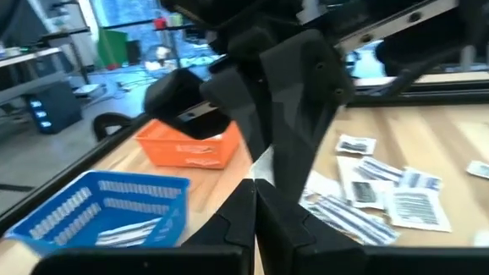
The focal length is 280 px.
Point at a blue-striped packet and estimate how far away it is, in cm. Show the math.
Location: (374, 232)
Endpoints: (318, 203), (391, 242)
Size in pixels = sqrt((391 - 318)^2 + (242 - 203)^2) = 83 px
Physical size: about 8.1 cm
Distance = focal length * physical size / size in pixels = 280 * 8.1 / 83 = 27.3 cm
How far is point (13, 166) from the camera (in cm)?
246.7
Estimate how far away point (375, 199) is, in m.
0.307
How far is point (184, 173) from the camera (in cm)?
42.1
